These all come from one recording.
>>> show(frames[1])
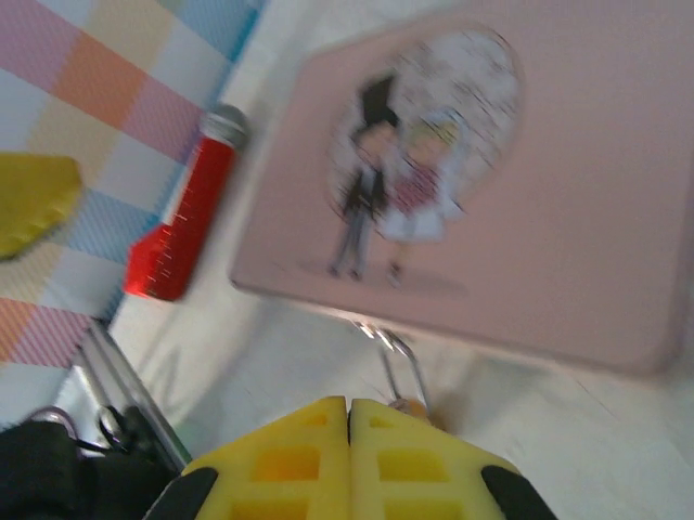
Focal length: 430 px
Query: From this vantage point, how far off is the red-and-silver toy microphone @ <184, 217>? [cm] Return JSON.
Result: {"estimate_cm": 46.5}
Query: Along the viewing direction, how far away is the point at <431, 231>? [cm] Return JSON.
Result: {"estimate_cm": 19.4}
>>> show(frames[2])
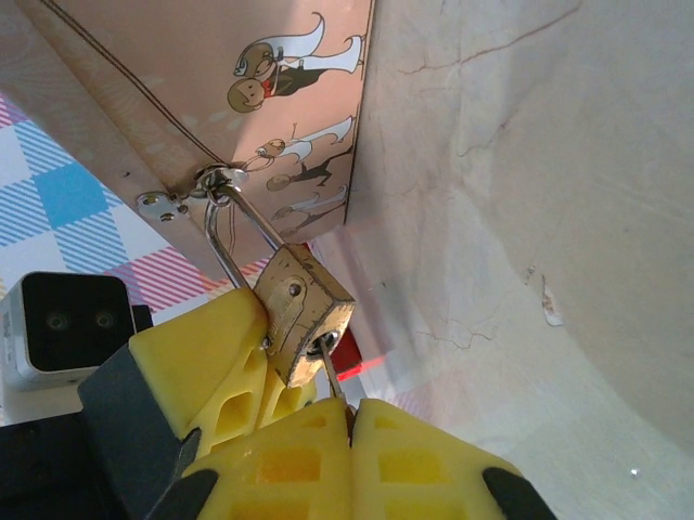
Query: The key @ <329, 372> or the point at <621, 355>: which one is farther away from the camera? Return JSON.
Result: {"estimate": "key @ <329, 372>"}
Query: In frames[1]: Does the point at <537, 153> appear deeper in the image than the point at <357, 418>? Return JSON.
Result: {"estimate": true}
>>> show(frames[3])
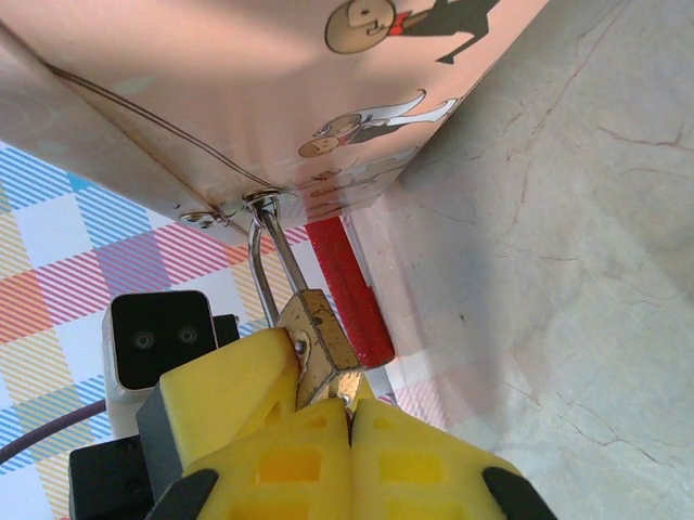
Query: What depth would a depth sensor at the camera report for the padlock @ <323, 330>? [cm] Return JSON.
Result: {"estimate_cm": 9.7}
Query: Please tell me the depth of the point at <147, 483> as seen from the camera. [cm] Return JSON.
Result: {"estimate_cm": 13.7}
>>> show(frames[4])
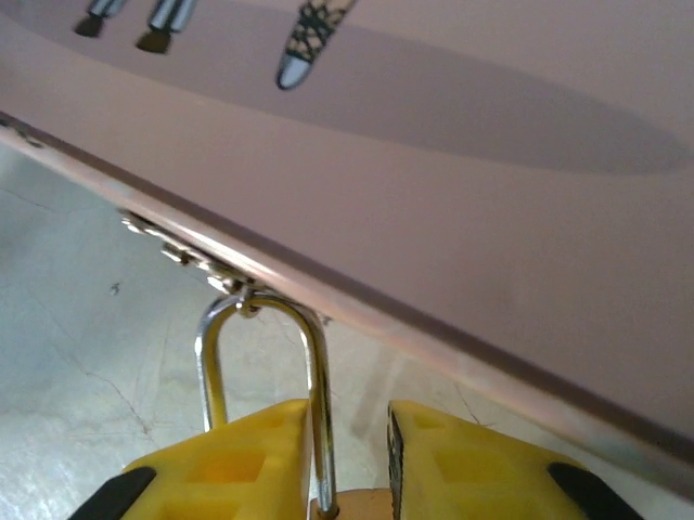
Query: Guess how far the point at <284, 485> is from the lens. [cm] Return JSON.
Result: {"estimate_cm": 6.2}
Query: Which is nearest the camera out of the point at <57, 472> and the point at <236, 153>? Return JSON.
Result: {"estimate": "point at <236, 153>"}
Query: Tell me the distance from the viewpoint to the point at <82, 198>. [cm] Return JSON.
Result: {"estimate_cm": 18.2}
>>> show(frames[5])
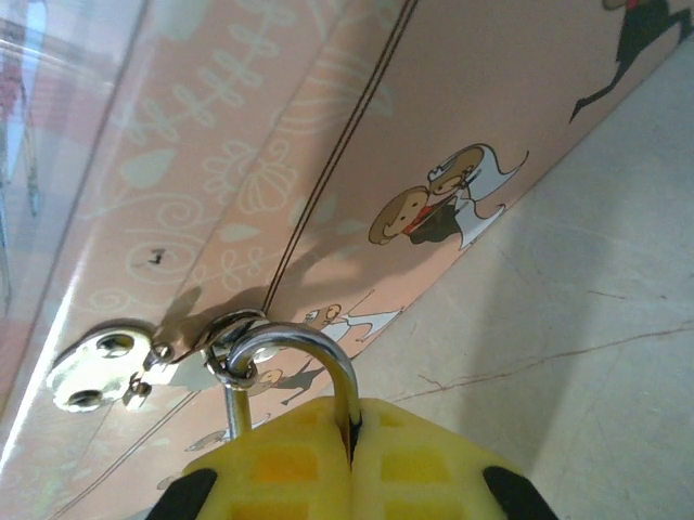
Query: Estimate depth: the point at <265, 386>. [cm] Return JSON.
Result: {"estimate_cm": 11.2}
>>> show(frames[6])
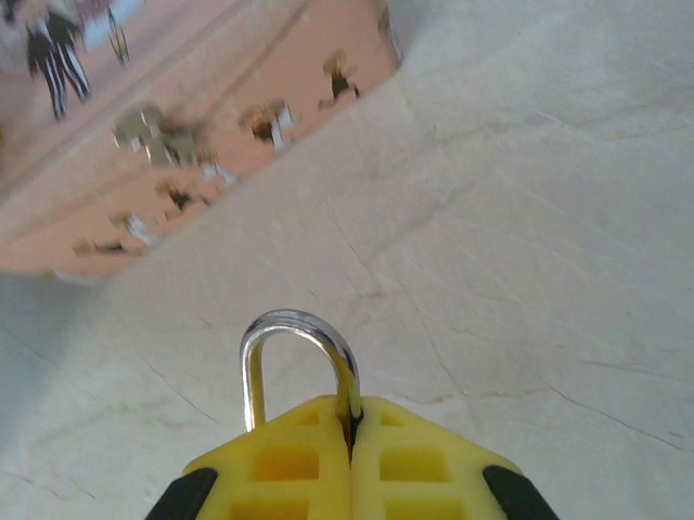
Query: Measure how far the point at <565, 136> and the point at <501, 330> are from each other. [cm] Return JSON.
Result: {"estimate_cm": 9.3}
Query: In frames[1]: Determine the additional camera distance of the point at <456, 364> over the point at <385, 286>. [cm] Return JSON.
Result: {"estimate_cm": 5.5}
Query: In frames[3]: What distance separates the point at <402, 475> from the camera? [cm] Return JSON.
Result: {"estimate_cm": 7.1}
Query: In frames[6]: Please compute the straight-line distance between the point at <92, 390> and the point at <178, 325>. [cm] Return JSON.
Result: {"estimate_cm": 6.9}
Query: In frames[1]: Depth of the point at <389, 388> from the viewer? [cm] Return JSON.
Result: {"estimate_cm": 28.0}
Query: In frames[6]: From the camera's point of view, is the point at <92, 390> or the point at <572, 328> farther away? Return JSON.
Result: {"estimate": "point at <92, 390>"}
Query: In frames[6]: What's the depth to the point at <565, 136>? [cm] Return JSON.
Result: {"estimate_cm": 19.0}
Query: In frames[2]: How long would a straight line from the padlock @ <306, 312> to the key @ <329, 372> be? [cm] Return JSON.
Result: {"estimate_cm": 2.0}
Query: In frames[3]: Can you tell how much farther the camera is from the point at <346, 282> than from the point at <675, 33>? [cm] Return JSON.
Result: {"estimate_cm": 37.7}
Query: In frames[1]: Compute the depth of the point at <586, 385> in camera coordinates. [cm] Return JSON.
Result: {"estimate_cm": 21.0}
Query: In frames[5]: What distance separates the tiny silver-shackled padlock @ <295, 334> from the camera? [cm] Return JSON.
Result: {"estimate_cm": 7.8}
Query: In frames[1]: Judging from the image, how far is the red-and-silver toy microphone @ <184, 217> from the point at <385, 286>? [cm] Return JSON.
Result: {"estimate_cm": 33.2}
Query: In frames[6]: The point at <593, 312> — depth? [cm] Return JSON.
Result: {"estimate_cm": 17.1}
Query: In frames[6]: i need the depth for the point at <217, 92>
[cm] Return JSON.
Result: {"estimate_cm": 18.2}
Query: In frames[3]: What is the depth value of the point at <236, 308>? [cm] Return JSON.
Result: {"estimate_cm": 62.8}
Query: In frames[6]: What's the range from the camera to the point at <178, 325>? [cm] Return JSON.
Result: {"estimate_cm": 23.8}
